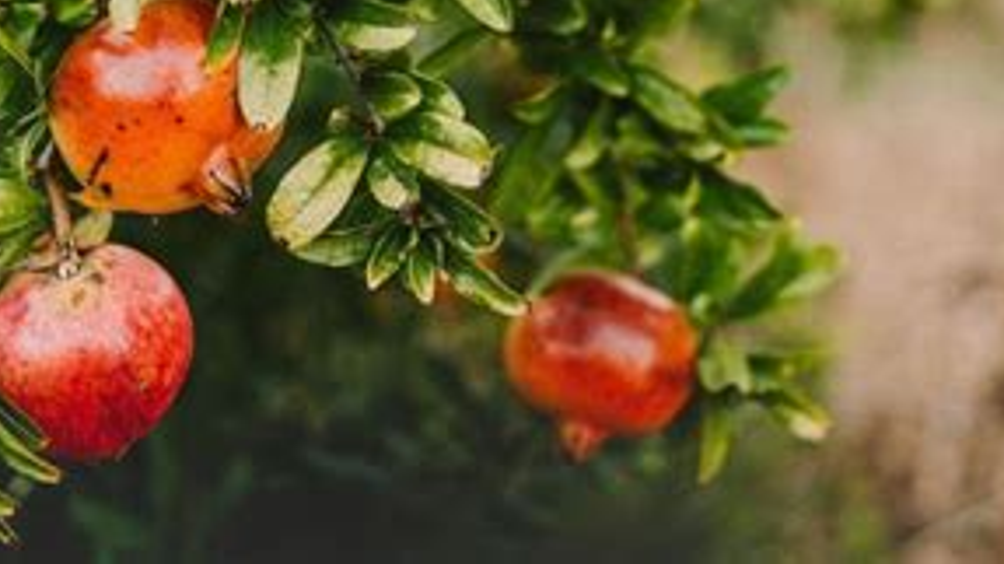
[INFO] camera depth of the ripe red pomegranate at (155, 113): 85 centimeters
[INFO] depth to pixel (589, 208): 113 centimeters
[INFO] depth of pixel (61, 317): 87 centimeters
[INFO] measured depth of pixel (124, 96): 85 centimeters
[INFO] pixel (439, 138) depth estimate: 89 centimeters
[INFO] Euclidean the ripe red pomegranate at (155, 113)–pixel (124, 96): 1 centimeter
